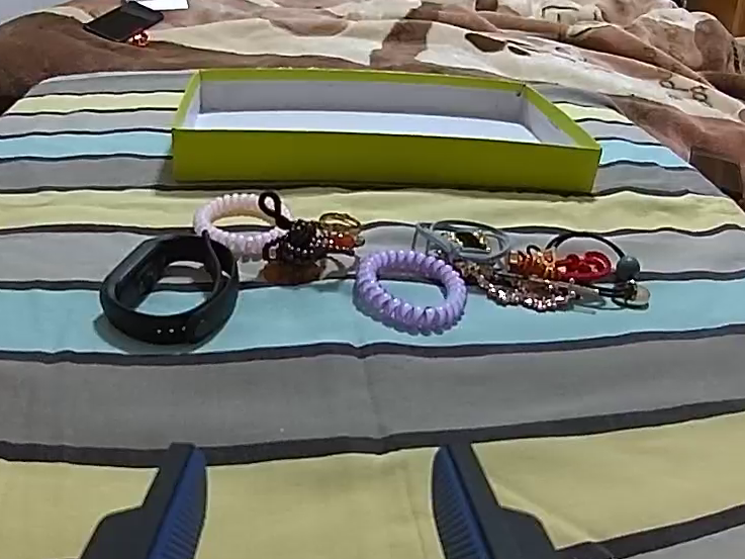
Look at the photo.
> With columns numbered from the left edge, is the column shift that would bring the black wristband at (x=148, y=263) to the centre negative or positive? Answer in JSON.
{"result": "positive"}
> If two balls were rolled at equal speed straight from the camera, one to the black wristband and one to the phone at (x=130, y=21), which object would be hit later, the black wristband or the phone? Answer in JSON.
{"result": "the phone"}
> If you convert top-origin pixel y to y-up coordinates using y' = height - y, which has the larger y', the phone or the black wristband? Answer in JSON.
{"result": "the phone"}
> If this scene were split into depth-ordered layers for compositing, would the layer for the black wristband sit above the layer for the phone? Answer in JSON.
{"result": "yes"}
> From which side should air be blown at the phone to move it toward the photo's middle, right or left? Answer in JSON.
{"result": "left"}
